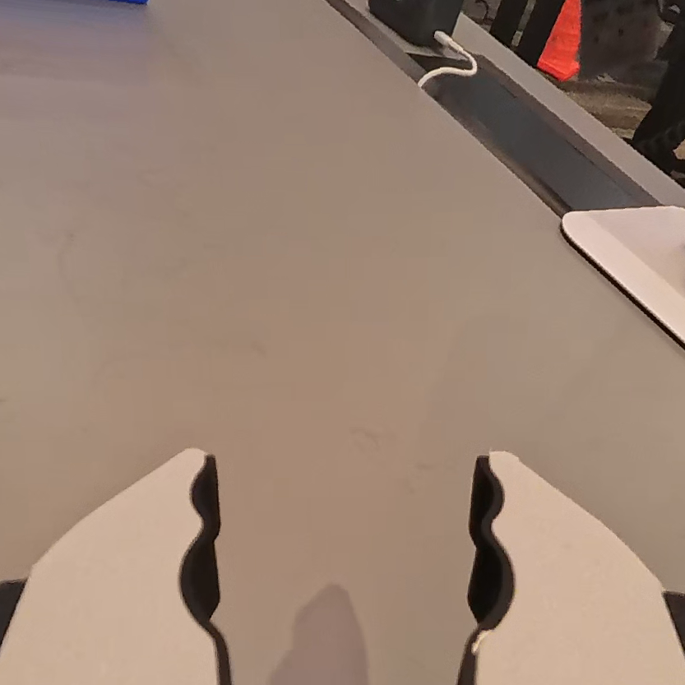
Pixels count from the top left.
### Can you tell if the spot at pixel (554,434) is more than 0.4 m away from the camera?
No

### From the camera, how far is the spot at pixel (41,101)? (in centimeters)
38.0 cm, roughly.

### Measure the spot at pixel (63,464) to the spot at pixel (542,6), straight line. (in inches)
Around 103.9 in, point to point.

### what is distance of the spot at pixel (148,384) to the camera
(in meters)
That's 0.244 m.

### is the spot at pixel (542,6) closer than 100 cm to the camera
No

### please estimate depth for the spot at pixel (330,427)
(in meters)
It's roughly 0.252 m from the lens.

